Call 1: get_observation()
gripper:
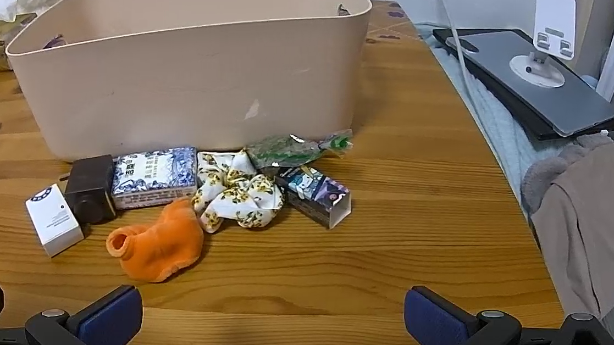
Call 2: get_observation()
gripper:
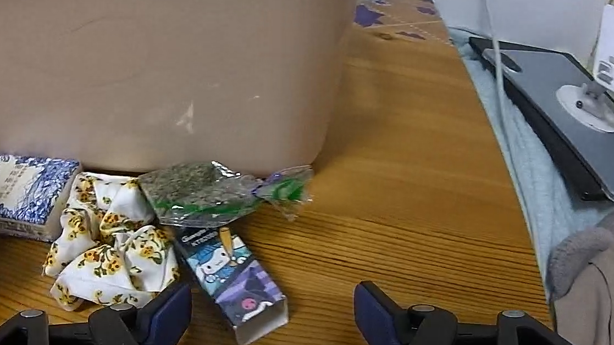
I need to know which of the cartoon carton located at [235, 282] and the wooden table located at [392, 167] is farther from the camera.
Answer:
the wooden table
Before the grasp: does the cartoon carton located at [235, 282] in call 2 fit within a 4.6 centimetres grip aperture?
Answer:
yep
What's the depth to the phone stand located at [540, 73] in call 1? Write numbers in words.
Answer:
fifty-four centimetres
